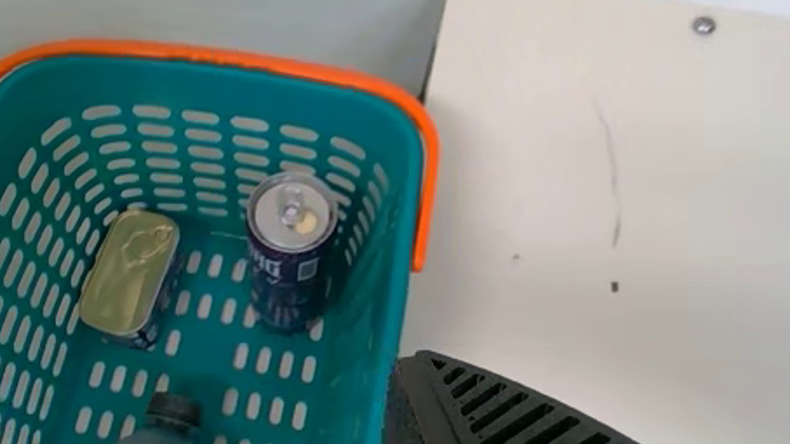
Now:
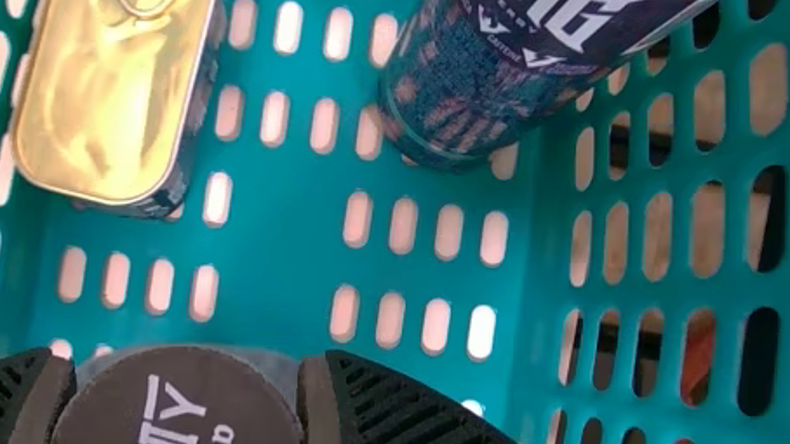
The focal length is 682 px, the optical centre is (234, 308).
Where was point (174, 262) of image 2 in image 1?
[148, 371]
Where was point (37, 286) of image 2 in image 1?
[79, 378]
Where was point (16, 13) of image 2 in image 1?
[89, 253]
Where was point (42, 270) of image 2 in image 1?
[82, 371]
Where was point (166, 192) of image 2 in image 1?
[145, 333]
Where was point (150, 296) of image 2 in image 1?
[134, 388]
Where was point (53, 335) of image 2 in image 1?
[83, 403]
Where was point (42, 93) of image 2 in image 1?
[95, 286]
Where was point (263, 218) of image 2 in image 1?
[194, 353]
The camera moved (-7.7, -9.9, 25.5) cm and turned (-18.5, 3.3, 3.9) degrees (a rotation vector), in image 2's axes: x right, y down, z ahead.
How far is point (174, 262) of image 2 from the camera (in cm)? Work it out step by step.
Same point in image 1: (148, 371)
Lens distortion: small
With the camera's turn undone = (148, 371) rotated by (18.5, -3.3, -3.9) degrees = (102, 155)
Parallax in y = 155 - 262 = -107 px
Pixels from centre = 155 - 308 = -153 px
Depth = (focal length · move down - pixels from centre · move ahead) / parallax = (682 · (-9.9) - (-153) · 25.5) / (-107) = (-6751.8 - (-3901.5)) / (-107) = -2850.3 / (-107) = 26.6 cm
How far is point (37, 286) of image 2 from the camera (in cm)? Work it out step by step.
Same point in image 1: (79, 378)
Lens distortion: small
With the camera's turn undone = (79, 378) rotated by (18.5, -3.3, -3.9) degrees = (31, 167)
Parallax in y = 167 - 286 = -119 px
Pixels from centre = 167 - 308 = -141 px
Depth = (focal length · move down - pixels from centre · move ahead) / parallax = (682 · (-9.9) - (-141) · 25.5) / (-119) = (-6751.8 - (-3595.5)) / (-119) = -3156.3 / (-119) = 26.5 cm
